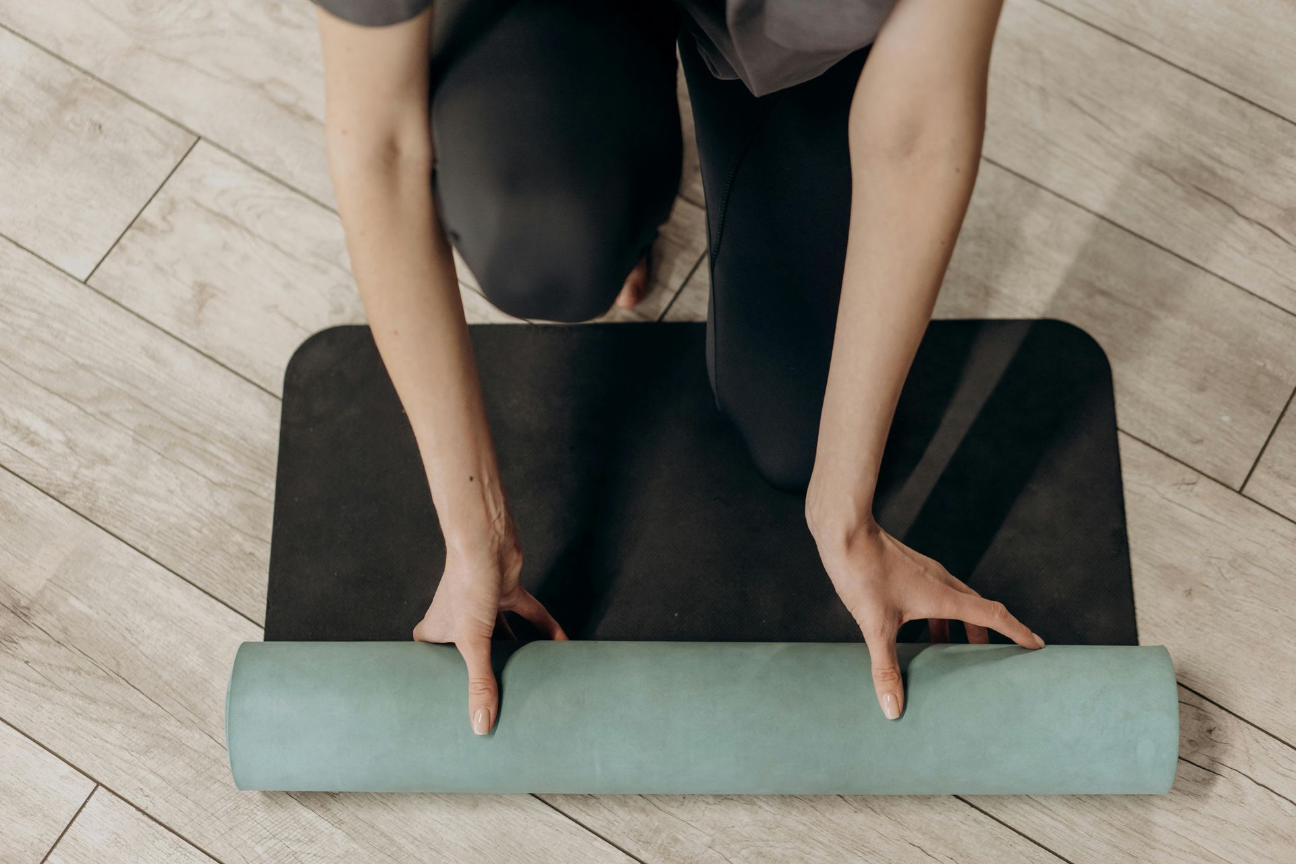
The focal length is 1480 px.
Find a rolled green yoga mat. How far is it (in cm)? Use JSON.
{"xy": [705, 719], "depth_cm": 100.3}
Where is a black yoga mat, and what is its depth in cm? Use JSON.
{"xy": [694, 490], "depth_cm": 116.8}
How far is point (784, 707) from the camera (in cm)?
100.2
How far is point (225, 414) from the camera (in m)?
1.229
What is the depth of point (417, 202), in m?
0.922
